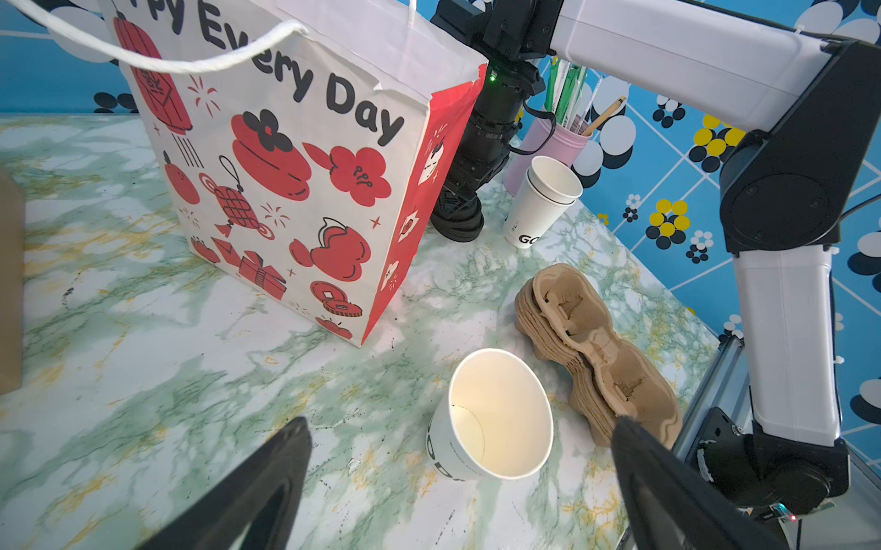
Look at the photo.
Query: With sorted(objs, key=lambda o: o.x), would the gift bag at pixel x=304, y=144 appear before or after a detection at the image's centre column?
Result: before
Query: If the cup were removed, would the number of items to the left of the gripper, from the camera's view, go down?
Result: no
